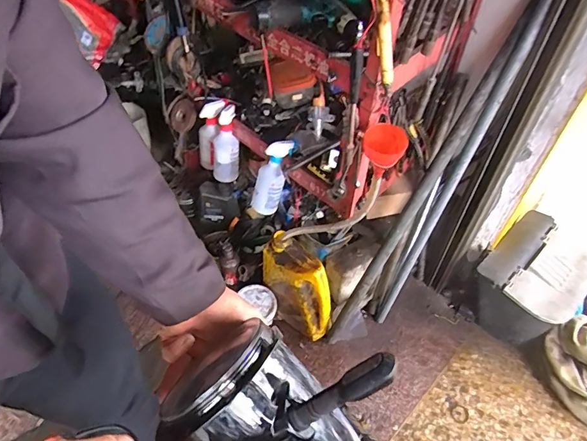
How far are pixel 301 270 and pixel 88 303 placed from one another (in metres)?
0.550

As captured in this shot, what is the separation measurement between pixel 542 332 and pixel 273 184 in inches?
34.65

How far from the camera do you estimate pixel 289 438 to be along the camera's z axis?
1.190 feet

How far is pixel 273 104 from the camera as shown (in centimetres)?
116.5

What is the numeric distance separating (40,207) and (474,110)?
85.3 cm

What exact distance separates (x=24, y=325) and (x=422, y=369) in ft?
3.447

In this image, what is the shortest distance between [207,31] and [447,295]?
1165 mm

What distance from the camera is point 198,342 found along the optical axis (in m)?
0.482

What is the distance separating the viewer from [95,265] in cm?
41.7

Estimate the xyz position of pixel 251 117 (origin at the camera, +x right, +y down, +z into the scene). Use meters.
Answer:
(-0.115, -0.287, 1.175)

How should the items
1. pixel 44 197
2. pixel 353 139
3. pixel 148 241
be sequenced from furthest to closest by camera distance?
pixel 353 139 > pixel 148 241 > pixel 44 197

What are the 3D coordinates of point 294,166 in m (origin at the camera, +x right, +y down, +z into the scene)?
(0.004, -0.140, 1.081)

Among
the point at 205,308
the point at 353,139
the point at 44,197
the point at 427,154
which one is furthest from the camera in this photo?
the point at 427,154

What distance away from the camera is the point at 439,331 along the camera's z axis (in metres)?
1.271

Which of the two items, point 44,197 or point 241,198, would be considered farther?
point 241,198

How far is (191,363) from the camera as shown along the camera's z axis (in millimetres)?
472

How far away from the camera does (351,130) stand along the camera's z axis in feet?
2.640

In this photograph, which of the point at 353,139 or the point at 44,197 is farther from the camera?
the point at 353,139

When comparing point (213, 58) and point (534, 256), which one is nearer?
point (534, 256)

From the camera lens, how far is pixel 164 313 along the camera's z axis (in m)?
0.440

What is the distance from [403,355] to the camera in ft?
4.029

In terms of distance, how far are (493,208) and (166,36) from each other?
101.7 cm

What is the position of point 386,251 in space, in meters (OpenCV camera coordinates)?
(0.237, 0.079, 1.047)
